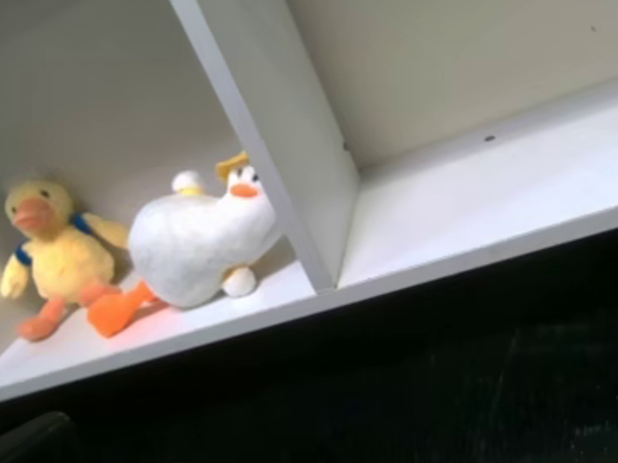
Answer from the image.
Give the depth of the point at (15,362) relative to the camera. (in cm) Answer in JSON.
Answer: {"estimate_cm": 43.0}
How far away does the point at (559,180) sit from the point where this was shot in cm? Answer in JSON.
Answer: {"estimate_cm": 31.9}
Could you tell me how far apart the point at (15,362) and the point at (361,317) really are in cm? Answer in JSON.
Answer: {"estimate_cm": 27.0}
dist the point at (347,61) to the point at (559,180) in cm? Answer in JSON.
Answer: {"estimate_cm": 20.3}
